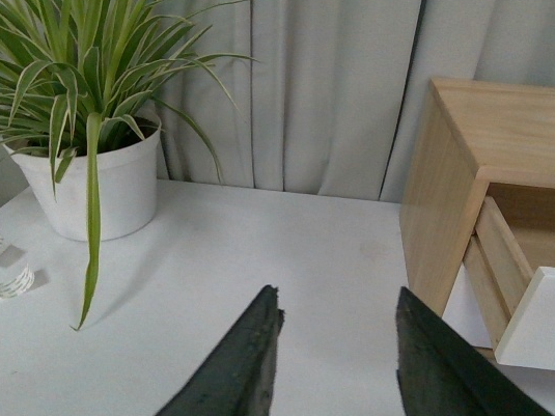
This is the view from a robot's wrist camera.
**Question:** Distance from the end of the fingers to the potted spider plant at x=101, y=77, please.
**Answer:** approximately 0.446m

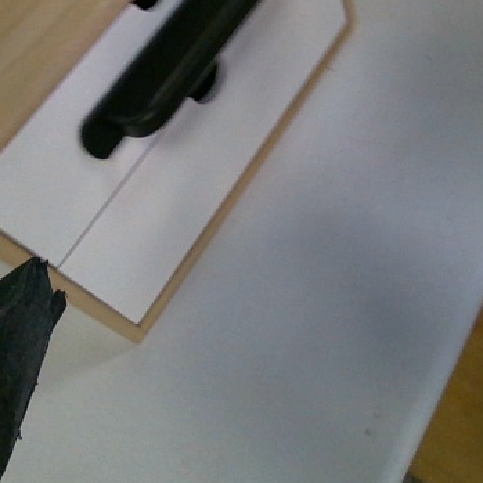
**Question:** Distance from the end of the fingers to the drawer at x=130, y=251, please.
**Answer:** approximately 0.281m

